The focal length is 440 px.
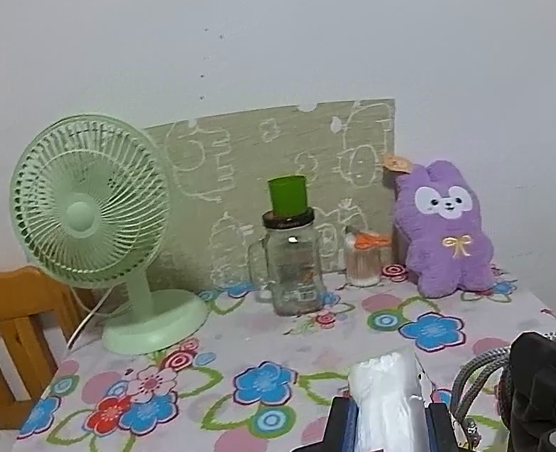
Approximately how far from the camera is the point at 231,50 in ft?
2.160

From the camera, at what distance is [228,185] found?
2.356 feet

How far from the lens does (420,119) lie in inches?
26.97

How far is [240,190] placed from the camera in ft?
2.363

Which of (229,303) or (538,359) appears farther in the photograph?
(229,303)

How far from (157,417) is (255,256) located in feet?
1.177

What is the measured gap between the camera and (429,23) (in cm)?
64.0

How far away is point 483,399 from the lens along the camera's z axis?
37.3 centimetres

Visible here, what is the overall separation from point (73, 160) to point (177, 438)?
12.73 inches

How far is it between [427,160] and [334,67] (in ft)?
0.730

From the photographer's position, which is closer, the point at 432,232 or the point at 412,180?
the point at 432,232

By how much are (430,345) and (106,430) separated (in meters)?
0.399

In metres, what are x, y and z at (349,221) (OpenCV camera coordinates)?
(0.119, -0.008, 0.734)

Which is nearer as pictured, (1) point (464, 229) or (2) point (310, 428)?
(2) point (310, 428)

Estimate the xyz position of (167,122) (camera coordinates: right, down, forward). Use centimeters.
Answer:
(-18.5, -17.0, 68.8)

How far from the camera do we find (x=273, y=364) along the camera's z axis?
504 mm

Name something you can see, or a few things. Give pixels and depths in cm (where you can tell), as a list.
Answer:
- small clear plastic packet (386,445)
- flowered table (153,441): 40.3 cm

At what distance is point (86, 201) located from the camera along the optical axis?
0.475 m
